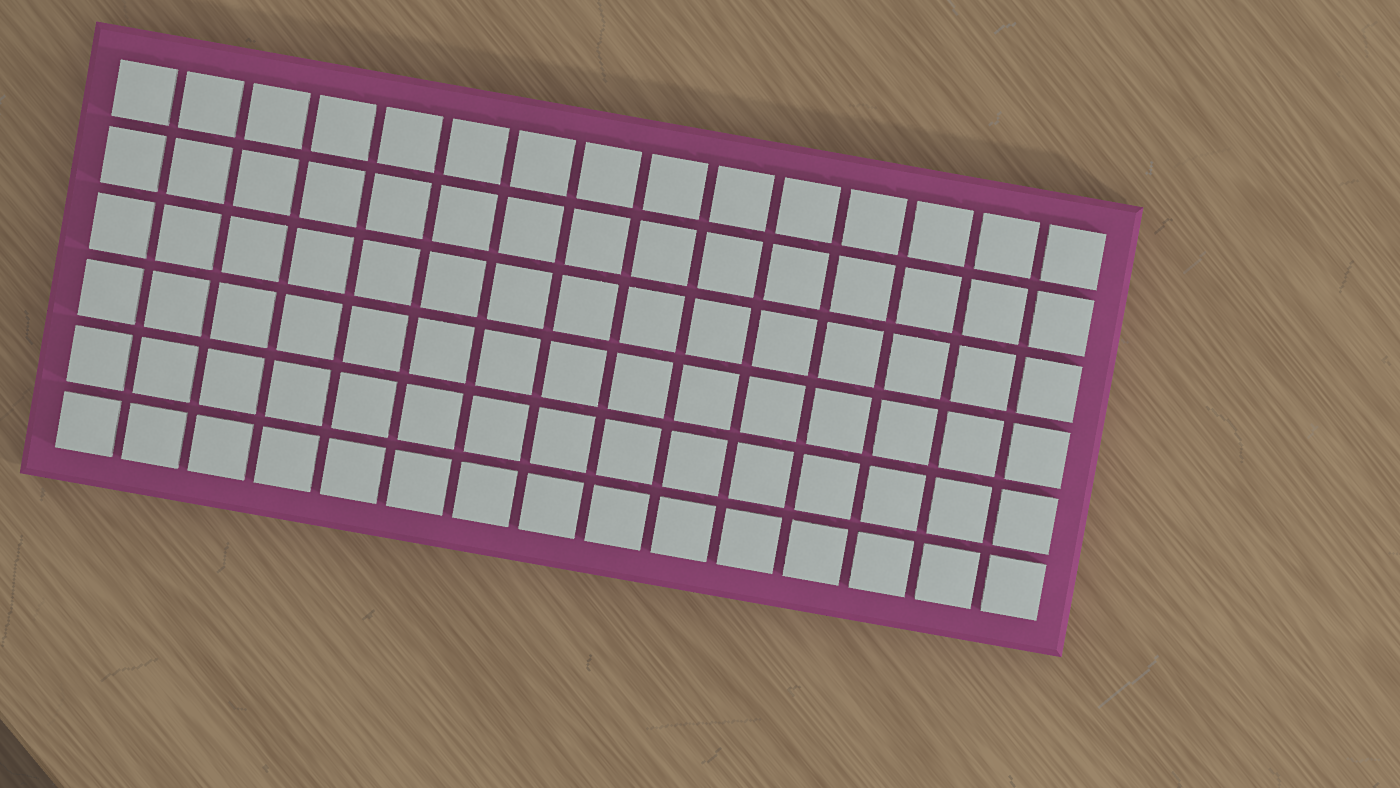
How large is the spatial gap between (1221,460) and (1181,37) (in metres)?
0.122

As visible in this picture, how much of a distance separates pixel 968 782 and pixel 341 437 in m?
0.206

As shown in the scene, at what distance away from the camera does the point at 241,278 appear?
3.337 ft

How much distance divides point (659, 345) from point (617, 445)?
31mm

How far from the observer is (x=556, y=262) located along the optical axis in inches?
40.04

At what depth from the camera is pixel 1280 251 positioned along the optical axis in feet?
3.381

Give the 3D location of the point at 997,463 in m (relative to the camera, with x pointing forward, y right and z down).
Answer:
(1.019, 0.084, 0.020)

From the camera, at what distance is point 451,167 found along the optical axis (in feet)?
3.323

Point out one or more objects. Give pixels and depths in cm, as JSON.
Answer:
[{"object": "keyboard", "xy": [580, 339], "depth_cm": 101.8}]

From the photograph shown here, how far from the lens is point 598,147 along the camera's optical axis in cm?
101.3

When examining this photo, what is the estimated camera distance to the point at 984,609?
3.340 feet

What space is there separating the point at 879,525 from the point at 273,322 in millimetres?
181

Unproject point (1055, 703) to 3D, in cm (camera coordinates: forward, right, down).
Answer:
(103.6, 10.2, 8.9)

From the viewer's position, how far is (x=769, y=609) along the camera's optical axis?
1.035 meters

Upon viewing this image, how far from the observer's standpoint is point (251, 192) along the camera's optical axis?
39.89 inches
